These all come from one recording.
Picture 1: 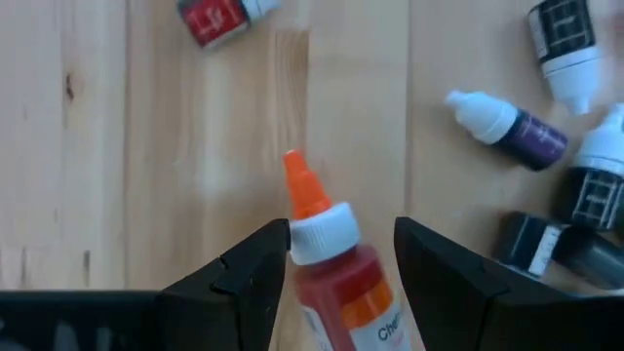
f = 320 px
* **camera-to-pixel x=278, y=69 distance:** 134 mm
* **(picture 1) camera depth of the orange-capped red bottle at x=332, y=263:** 112 mm
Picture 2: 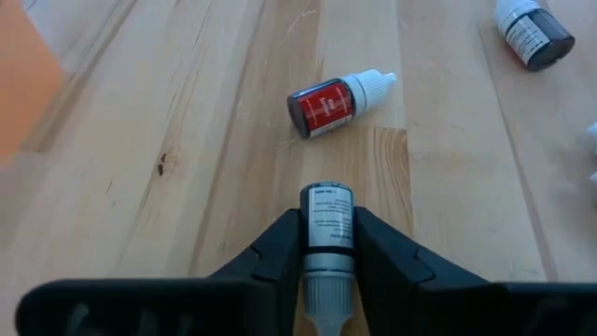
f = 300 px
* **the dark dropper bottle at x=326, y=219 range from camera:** 94 mm
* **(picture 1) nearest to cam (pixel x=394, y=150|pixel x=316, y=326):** Pixel x=316, y=326
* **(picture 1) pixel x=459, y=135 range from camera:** 138 mm
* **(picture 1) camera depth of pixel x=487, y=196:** 139 mm
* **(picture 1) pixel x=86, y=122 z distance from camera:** 132 mm
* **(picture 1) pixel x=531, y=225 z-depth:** 125 mm
